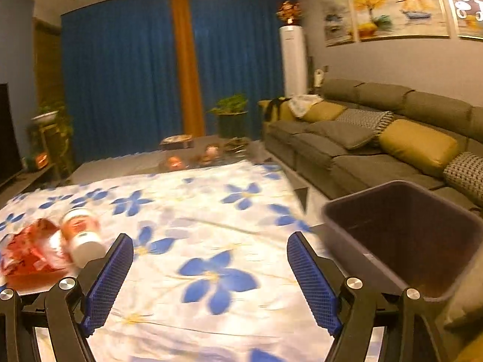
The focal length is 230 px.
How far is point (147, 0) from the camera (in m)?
2.482
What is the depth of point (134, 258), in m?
0.316
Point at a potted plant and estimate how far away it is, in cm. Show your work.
Position in the image: (232, 115)
Edge pixels: (216, 116), (246, 116)
Span in pixels = 246 - 216 = 30 px
True span: about 17.8 cm
Distance from the camera = focal length * true span / span in pixels = 230 * 17.8 / 30 = 136.5 cm
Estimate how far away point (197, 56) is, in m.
2.881
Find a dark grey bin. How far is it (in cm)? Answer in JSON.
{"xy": [395, 236], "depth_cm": 32.7}
